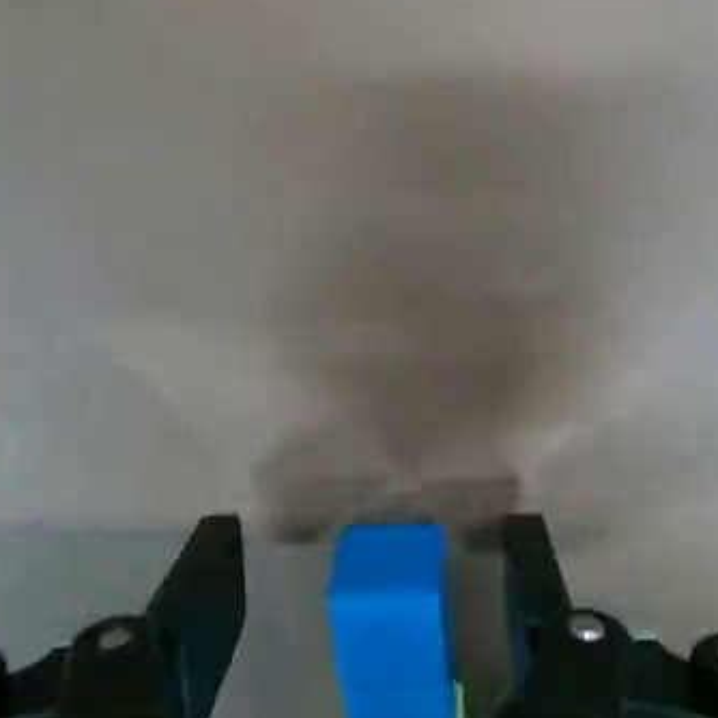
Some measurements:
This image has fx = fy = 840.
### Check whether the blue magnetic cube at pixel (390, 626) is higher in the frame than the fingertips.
no

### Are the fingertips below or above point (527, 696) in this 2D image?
above

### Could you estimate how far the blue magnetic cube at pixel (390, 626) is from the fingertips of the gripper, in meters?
0.024 m

